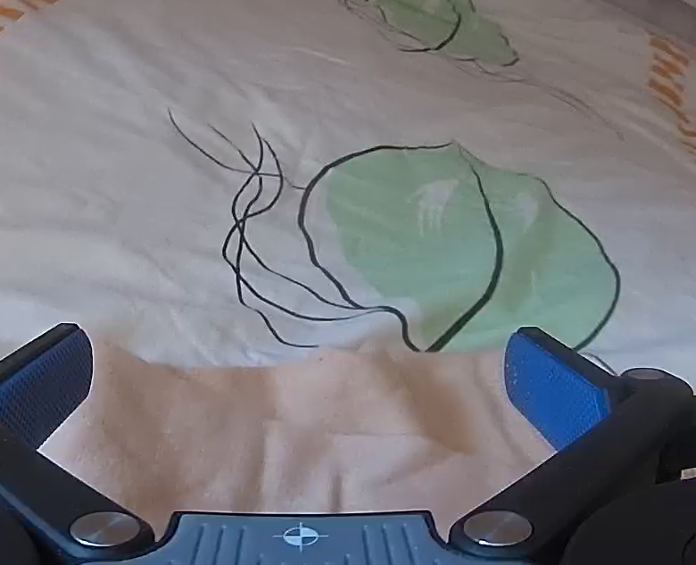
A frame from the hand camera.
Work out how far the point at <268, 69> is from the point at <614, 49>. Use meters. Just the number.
0.655
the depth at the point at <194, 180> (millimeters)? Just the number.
374
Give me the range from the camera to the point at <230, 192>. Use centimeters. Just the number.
38.1
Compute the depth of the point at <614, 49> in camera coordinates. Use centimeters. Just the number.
92.8
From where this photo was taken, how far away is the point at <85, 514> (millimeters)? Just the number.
65
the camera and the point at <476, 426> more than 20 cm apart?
yep
